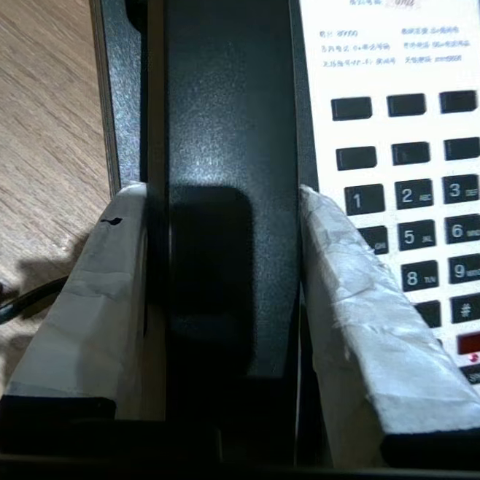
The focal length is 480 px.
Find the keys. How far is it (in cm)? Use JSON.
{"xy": [410, 195], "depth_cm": 17.5}
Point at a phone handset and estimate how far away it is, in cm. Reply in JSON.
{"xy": [227, 101], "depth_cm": 10.2}
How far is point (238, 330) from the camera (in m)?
0.094
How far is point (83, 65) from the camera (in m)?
0.200
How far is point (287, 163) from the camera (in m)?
0.101
